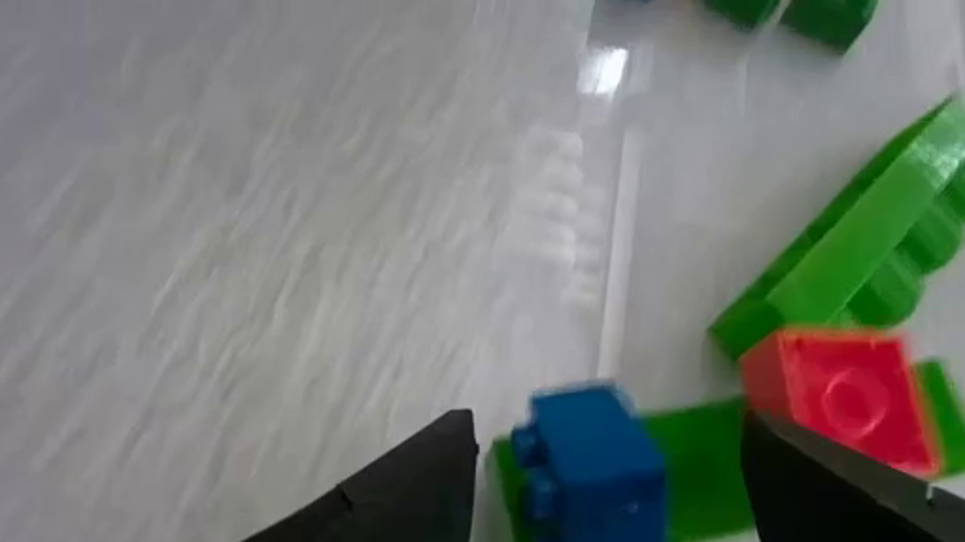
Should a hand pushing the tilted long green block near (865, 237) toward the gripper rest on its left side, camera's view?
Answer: no
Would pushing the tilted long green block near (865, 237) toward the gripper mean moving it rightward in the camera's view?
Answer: no
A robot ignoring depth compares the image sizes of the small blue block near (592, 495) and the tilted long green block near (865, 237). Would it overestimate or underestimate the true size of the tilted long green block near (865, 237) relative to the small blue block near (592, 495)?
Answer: underestimate
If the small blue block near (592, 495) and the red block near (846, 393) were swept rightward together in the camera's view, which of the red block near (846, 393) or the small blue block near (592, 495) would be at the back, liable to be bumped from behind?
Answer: the small blue block
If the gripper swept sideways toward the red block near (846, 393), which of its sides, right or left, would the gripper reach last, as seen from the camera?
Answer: right
